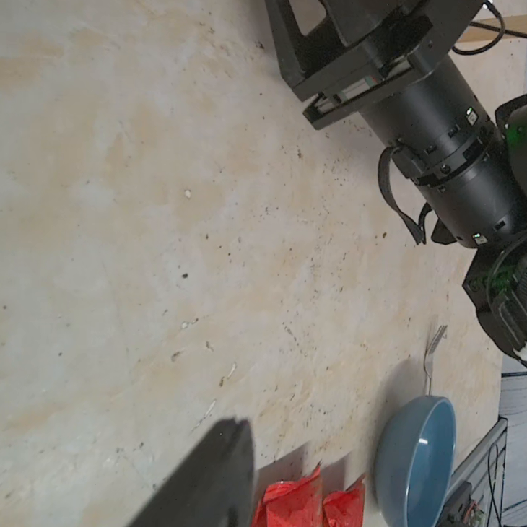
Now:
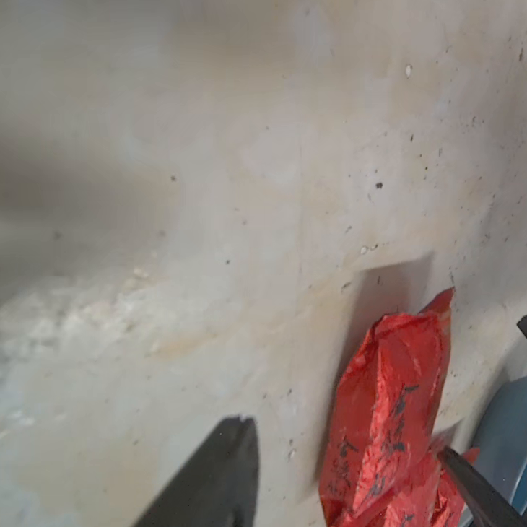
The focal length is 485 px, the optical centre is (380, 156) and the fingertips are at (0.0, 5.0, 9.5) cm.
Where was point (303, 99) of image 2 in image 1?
[98, 233]
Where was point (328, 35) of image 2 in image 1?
[109, 191]
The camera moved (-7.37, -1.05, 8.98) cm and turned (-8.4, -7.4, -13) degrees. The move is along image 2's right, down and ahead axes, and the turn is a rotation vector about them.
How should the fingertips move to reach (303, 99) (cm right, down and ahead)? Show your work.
In image 1: (98, 233)
Lens distortion: small
With the camera's turn undone = (98, 233) rotated by (8.4, 7.4, 13) degrees = (175, 105)
Disparity in x = 175 - 303 = -128 px
Pixels from centre = 175 - 380 = -205 px
Depth = (focal length × move right - pixels from centre × move ahead) / disparity = (485 × (-7.37) - (-205) × 8.98) / (-128) = (-3574.45 - (-1840.9)) / (-128) = -1733.55 / (-128) = 13.5 cm
Right of the camera = (x - centre x) × depth / focal length = (303 - 380) × 13.5 / 485 = -2.1 cm
Down from the camera = (y - centre y) × depth / focal length = (99 - 156) × 13.5 / 485 = -1.6 cm
From the fingertips = (right, down, depth) - fingertips = (-2.1, -1.6, 13.5) - (0.0, 5.0, 9.5) = (-2.1, -6.6, 4.0) cm
If I closed now, would that point be between the fingertips? no
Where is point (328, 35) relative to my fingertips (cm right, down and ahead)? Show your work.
In image 1: (109, 191)
Lens distortion: small
With the camera's turn undone = (109, 191) rotated by (8.4, 7.4, 13) degrees = (191, 68)
Disparity in x = 191 - 328 = -137 px
Pixels from centre = 191 - 380 = -189 px
Depth = (focal length × move right - pixels from centre × move ahead) / disparity = (485 × (-7.37) - (-189) × 8.98) / (-137) = (-3574.45 - (-1697.22)) / (-137) = -1877.23 / (-137) = 13.7 cm
Right of the camera ≈ -1.4 cm
Down from the camera ≈ -3.2 cm
From the fingertips = (right, down, depth) - fingertips = (-1.4, -3.2, 13.7) - (0.0, 5.0, 9.5) = (-1.4, -8.2, 4.2) cm
If I closed now, would that point be between the fingertips? no
